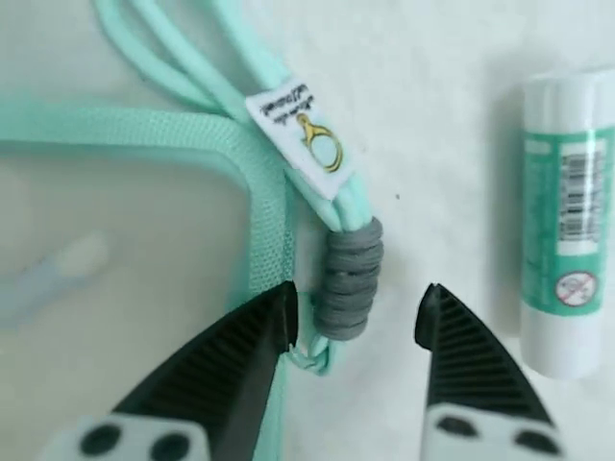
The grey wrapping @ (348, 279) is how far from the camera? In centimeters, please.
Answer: 13.0 centimetres
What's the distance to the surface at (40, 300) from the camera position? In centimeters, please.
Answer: 14.8 centimetres
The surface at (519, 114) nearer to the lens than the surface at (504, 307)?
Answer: yes
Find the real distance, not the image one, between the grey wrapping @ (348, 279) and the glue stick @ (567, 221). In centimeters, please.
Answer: 6.1 centimetres
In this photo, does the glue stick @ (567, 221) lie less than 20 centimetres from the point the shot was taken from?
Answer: yes
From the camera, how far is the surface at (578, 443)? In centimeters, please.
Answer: 16.3 centimetres
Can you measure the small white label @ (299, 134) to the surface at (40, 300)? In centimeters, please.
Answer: 10.6 centimetres
